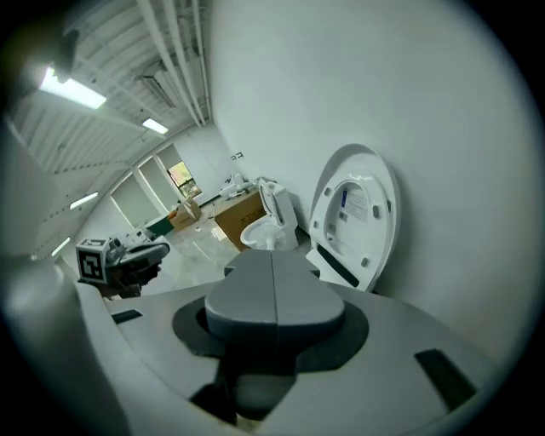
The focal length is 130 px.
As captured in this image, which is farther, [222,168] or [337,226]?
[222,168]

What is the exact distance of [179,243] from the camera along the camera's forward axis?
8.871 ft

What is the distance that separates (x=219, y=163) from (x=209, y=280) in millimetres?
3655

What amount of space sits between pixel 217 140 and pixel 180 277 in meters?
3.925

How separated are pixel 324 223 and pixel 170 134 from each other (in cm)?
483.1

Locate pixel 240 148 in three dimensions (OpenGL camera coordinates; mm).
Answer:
(-572, 1213, -2172)

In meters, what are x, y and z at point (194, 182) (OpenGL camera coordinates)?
(-2.619, 1.090, -3.924)

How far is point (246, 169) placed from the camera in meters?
2.707

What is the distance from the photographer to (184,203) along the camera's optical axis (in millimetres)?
3281

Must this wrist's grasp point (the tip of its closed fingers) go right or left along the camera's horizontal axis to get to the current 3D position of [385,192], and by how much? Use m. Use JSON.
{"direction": "right", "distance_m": 0.370}

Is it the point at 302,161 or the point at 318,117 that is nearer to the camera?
the point at 318,117

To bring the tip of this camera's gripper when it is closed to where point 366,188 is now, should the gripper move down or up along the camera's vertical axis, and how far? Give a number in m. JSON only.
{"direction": "up", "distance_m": 0.145}

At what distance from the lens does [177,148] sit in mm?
3290

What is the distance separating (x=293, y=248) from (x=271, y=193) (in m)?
0.687

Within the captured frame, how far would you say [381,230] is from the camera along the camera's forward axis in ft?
1.122

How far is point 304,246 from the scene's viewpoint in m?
1.409

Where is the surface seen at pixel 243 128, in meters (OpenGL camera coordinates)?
(-0.378, 1.143, -1.491)

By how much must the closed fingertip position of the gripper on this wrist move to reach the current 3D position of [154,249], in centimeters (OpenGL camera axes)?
(-23.1, -1.8, -9.6)

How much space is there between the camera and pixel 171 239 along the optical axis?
310.1 centimetres

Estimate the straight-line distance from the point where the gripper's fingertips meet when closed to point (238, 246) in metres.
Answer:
1.620

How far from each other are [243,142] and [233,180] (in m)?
1.603

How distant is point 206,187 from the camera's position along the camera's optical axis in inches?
161.45

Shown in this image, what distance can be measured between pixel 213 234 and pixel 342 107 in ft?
8.705

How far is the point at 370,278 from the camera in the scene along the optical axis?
38.2 cm

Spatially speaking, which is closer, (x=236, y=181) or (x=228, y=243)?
(x=228, y=243)

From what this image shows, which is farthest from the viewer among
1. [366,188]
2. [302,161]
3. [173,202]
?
[173,202]

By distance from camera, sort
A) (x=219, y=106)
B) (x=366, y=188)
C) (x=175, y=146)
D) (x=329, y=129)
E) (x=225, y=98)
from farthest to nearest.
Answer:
(x=175, y=146) → (x=219, y=106) → (x=225, y=98) → (x=329, y=129) → (x=366, y=188)
